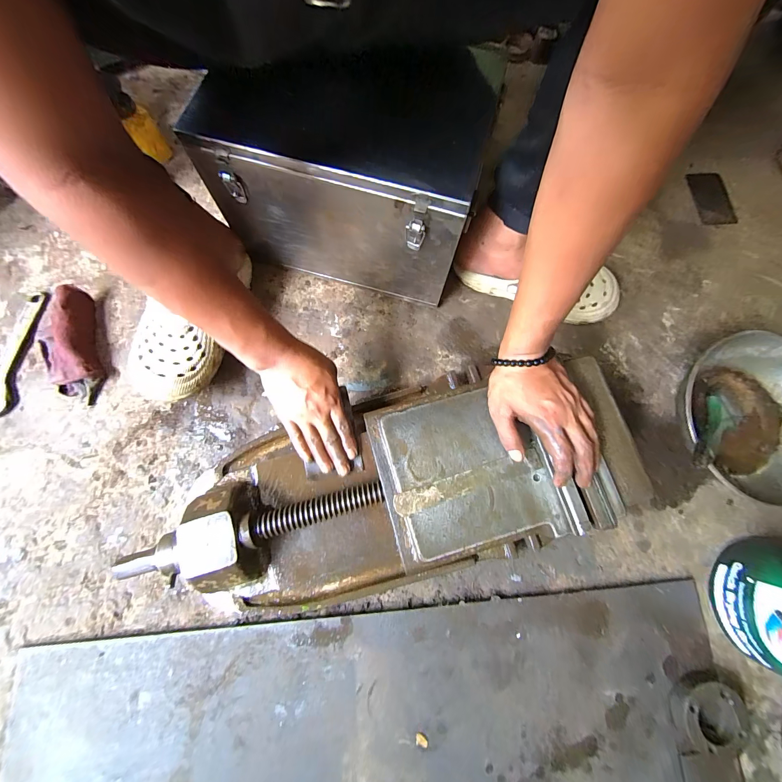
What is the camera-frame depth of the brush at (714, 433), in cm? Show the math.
Opposite edges: (721, 394), (707, 466)
Real span across the line of sight ≈ 9.8 cm
Span in pixels = sqrt((721 - 707)^2 + (466 - 394)^2) = 73 px
Focal length ≈ 330 px
Distance = focal length * real span / span in pixels = 330 * 9.8 / 73 = 44.3 cm
